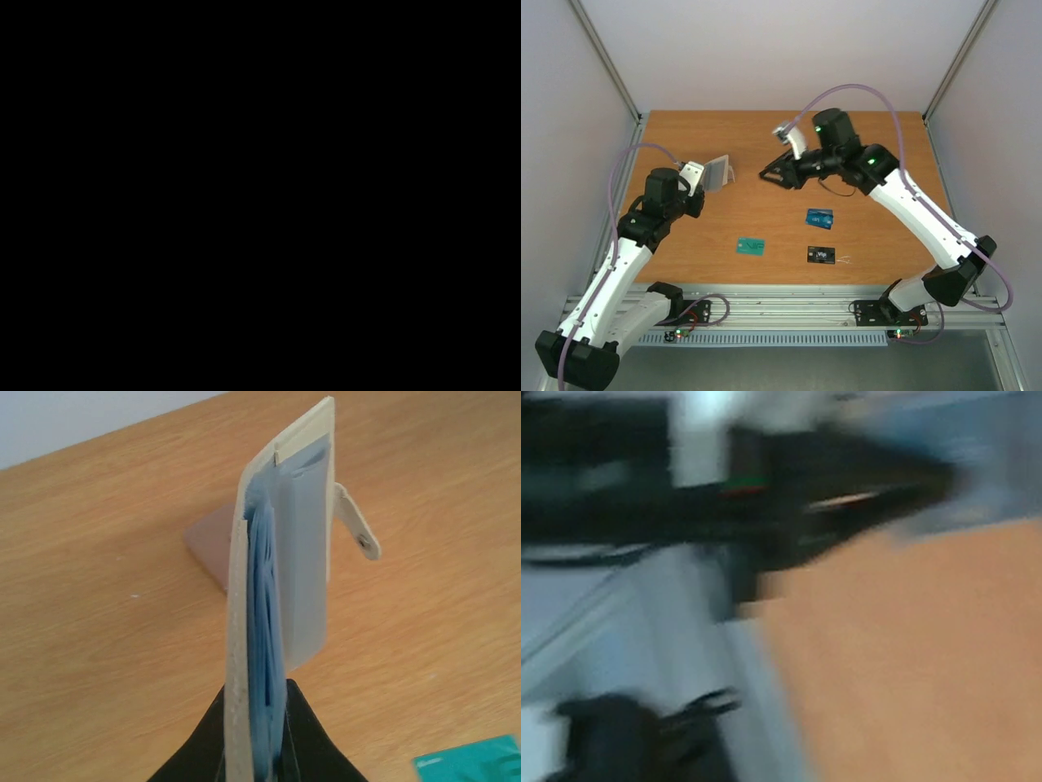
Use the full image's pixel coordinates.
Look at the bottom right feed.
Depth reading at the spot at column 794, row 475?
A: 25.8 cm B: 6.5 cm C: 12.9 cm D: 51.3 cm
Answer:
A
Depth reading at the spot at column 1017, row 571?
A: 28.1 cm B: 51.7 cm
Answer:
B
Depth reading at the spot at column 901, row 502?
A: 29.9 cm B: 16.4 cm
Answer:
A
Depth reading at the spot at column 854, row 754?
A: 79.3 cm B: 119.4 cm C: 35.0 cm D: 52.7 cm
Answer:
D
Depth reading at the spot at column 823, row 395?
A: 16.8 cm B: 25.4 cm C: 38.5 cm
Answer:
B
